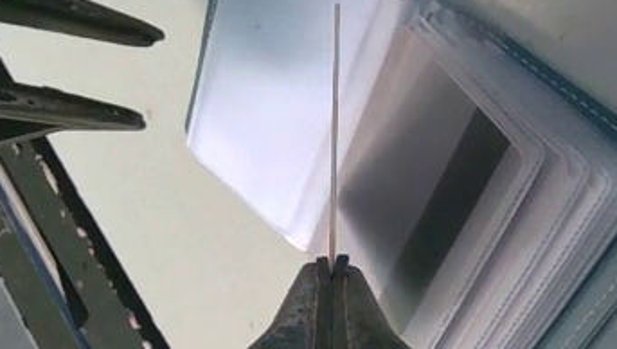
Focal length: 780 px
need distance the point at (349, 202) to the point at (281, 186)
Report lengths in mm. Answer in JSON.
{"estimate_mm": 34}
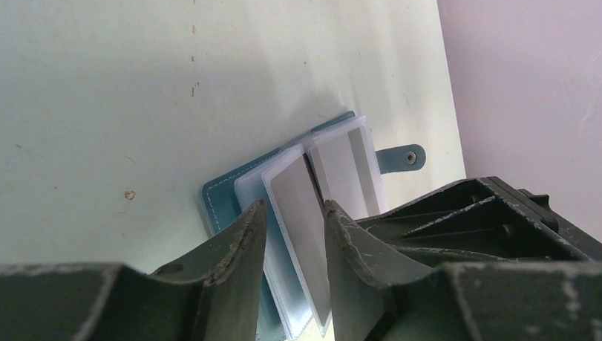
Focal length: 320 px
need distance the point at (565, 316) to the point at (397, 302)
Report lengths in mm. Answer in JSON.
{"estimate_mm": 21}
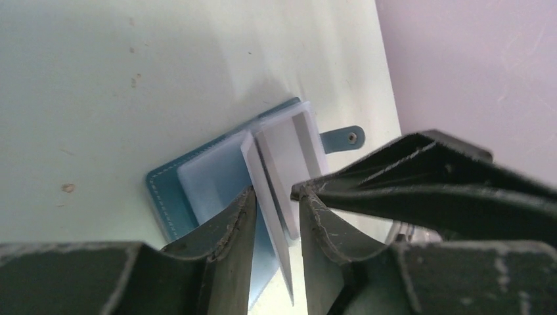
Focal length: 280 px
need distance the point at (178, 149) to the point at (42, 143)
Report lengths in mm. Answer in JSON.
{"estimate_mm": 59}
